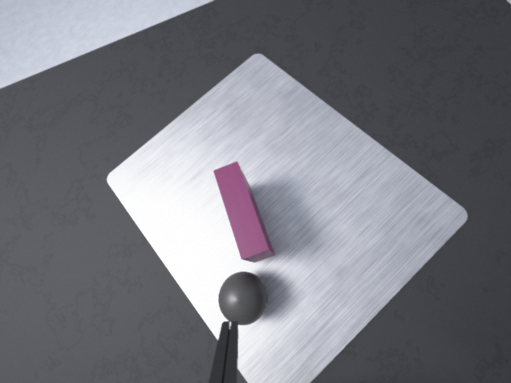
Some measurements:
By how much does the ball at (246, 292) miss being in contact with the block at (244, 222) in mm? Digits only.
12
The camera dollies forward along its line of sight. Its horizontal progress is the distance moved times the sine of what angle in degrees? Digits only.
20
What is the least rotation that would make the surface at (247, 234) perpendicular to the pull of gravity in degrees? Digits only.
0
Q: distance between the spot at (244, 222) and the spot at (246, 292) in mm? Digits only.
74
